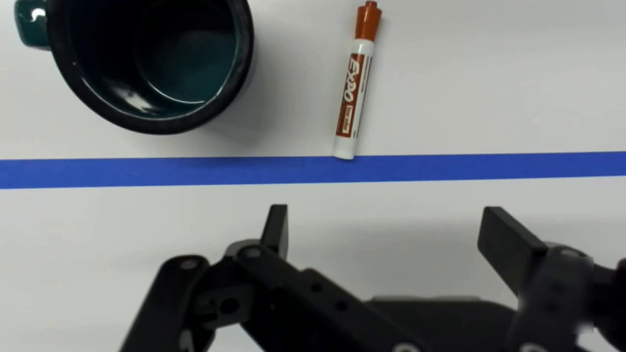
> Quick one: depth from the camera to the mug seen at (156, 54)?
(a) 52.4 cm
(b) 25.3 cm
(b) 25.3 cm
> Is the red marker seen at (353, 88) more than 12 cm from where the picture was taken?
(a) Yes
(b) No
(a) Yes
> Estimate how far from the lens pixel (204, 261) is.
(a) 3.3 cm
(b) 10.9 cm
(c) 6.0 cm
(b) 10.9 cm
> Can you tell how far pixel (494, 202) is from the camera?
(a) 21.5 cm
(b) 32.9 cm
(b) 32.9 cm
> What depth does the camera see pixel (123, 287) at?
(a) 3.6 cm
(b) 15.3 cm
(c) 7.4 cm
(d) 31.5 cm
(d) 31.5 cm
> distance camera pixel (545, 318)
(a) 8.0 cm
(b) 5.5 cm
(a) 8.0 cm
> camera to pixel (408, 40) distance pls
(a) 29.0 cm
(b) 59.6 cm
(a) 29.0 cm
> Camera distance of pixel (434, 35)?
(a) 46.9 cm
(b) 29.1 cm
(b) 29.1 cm
